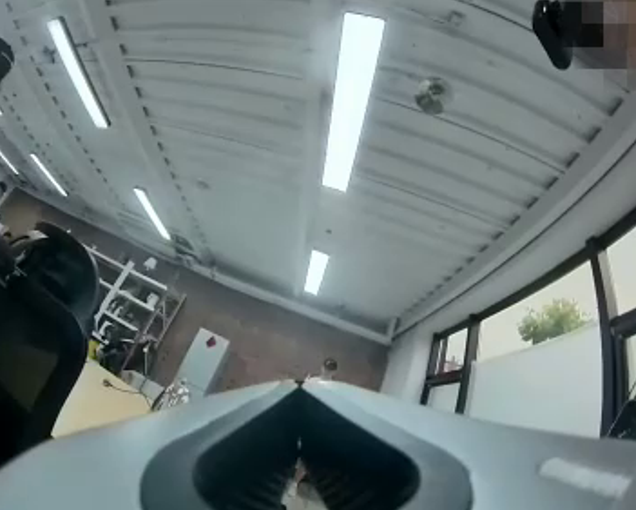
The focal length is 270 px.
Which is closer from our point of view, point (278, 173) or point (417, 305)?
point (278, 173)

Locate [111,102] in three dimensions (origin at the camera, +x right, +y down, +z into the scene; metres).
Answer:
(-1.730, -1.313, 1.795)

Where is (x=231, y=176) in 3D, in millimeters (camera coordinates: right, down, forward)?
(-739, -672, 2231)

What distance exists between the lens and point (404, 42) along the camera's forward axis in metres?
1.040

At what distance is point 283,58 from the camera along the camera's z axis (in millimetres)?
1270

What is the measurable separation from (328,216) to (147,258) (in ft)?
9.437

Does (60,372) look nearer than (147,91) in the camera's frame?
Yes

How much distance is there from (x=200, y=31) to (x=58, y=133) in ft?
8.628

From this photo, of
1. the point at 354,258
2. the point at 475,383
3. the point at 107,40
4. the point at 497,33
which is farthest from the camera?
the point at 354,258

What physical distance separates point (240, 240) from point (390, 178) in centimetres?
200.3

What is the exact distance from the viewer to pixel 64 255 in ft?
1.162

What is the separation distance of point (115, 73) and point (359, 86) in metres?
1.736

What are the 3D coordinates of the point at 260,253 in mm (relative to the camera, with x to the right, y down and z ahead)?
(-697, -22, 3248)

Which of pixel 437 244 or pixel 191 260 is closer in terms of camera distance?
pixel 437 244

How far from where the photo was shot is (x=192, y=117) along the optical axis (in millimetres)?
1774

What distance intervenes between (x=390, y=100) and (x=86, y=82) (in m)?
2.025

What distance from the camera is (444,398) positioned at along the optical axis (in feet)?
7.574

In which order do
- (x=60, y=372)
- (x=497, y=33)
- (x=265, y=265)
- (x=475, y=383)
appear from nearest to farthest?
1. (x=60, y=372)
2. (x=497, y=33)
3. (x=475, y=383)
4. (x=265, y=265)

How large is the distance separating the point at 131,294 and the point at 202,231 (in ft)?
4.327

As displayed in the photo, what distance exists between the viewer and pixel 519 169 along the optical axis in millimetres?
1345

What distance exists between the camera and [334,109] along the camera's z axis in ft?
3.760

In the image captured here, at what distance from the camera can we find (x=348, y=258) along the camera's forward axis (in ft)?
8.904

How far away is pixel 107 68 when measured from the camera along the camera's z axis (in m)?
1.356
